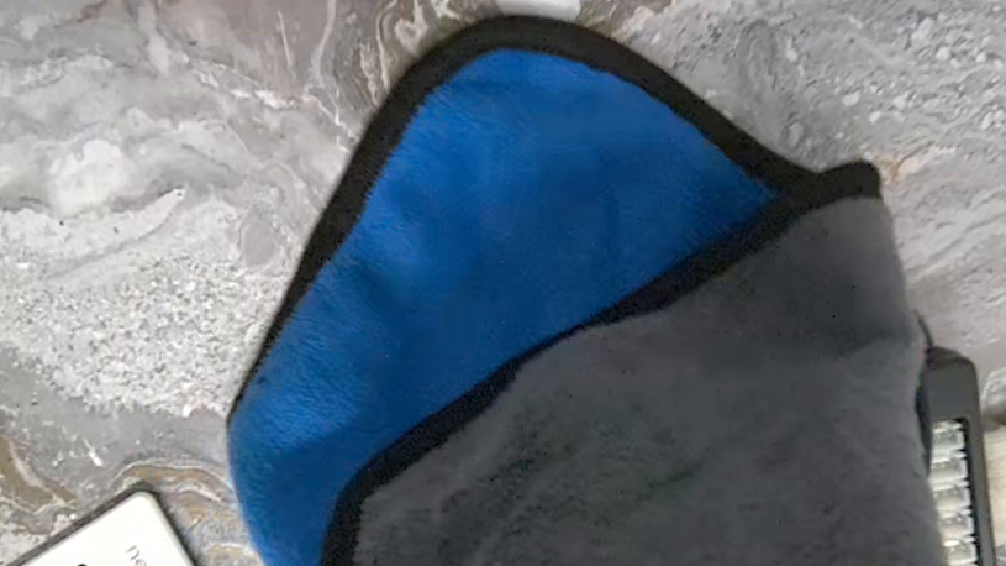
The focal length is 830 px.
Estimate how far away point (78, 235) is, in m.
0.225
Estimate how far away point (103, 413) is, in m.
0.234
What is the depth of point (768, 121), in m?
0.213
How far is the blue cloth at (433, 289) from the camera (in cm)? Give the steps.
Real span ~ 14.9 cm
Edge pixels: (234, 482), (644, 87)
Span in pixels = sqrt((644 - 234)**2 + (482 - 87)**2) = 569 px
Depth = focal length * real span / span in pixels = 830 * 14.9 / 569 = 21.7 cm
